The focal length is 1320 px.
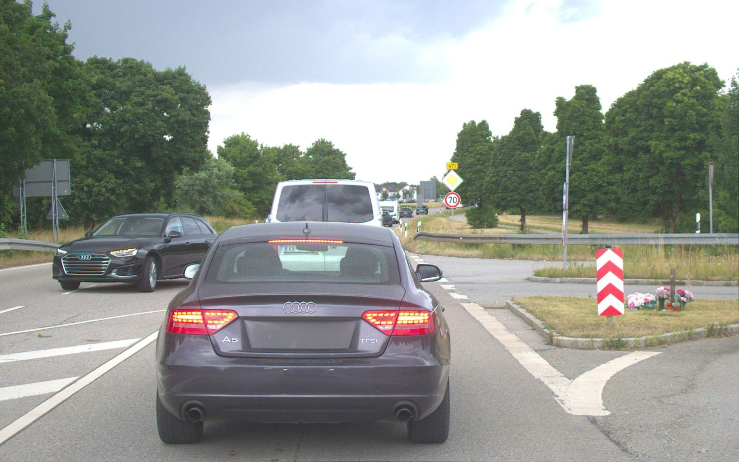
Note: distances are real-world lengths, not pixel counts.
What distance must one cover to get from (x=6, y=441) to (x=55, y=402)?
1.67 metres

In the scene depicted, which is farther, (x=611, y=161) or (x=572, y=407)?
(x=611, y=161)

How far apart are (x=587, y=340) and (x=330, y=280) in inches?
289

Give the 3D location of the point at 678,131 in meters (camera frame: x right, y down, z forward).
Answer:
(15.85, -4.78, 67.14)

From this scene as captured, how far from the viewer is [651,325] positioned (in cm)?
1528

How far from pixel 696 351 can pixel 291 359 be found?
25.0 feet

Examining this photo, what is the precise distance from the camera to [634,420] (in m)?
9.44

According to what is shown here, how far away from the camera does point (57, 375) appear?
11.8 m

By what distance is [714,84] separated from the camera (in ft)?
221

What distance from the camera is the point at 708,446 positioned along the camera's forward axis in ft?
27.9

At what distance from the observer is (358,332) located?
7.37 meters

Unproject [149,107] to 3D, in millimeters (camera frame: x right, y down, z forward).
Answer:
(-11882, -6427, 72178)

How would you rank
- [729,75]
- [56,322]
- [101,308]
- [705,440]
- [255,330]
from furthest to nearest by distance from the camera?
[729,75] > [101,308] > [56,322] > [705,440] > [255,330]

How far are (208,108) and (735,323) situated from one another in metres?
61.3

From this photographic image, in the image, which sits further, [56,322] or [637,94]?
[637,94]

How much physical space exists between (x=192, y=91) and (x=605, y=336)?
62.7 m

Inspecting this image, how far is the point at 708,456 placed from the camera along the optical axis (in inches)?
320

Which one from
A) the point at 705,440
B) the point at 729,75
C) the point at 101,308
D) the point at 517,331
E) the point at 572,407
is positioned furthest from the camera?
the point at 729,75

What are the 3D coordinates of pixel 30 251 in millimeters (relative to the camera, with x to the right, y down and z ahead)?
(-9874, 732, 38645)

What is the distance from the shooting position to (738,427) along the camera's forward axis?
9.12 metres

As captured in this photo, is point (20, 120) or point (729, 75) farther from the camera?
point (729, 75)

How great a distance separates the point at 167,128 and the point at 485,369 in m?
61.4

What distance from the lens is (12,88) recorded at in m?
39.4
